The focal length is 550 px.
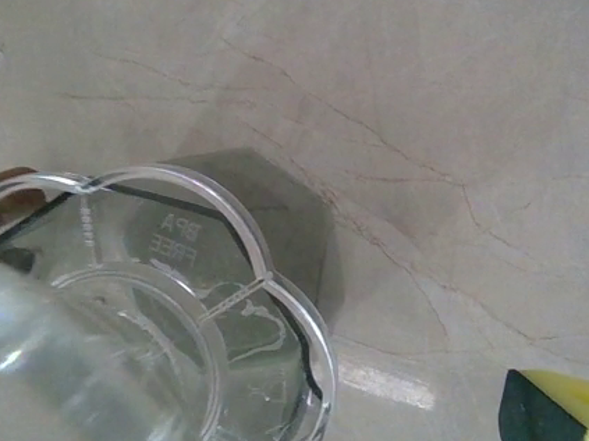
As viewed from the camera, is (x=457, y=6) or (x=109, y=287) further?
(x=457, y=6)

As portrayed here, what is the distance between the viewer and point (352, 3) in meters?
0.195

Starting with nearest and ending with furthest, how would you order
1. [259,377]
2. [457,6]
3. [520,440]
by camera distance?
[520,440] → [259,377] → [457,6]

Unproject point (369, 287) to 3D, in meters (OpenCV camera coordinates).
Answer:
(0.028, 0.025, 0.211)

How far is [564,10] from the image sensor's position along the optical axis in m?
0.187

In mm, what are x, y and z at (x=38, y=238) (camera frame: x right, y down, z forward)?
(-53, 4, 112)

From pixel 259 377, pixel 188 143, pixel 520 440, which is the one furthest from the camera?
pixel 188 143

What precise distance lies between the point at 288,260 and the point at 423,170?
0.061 meters

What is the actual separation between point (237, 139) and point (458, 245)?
0.301 ft

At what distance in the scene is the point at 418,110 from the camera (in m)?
0.198

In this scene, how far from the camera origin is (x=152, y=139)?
0.213 m

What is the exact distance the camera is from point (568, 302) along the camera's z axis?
0.203 metres

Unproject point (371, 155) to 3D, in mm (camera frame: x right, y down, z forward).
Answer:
(28, -24, 203)

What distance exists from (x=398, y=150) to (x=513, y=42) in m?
0.054

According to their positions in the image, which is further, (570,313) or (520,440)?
(570,313)

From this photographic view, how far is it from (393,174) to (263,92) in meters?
0.057

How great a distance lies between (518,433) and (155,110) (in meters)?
0.169

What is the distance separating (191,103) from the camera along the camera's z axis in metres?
0.208

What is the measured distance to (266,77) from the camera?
8.00 inches

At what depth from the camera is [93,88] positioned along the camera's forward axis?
8.36 inches

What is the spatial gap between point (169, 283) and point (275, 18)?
127 millimetres

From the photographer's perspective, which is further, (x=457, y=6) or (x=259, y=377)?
(x=457, y=6)

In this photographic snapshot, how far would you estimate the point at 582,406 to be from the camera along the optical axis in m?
0.077
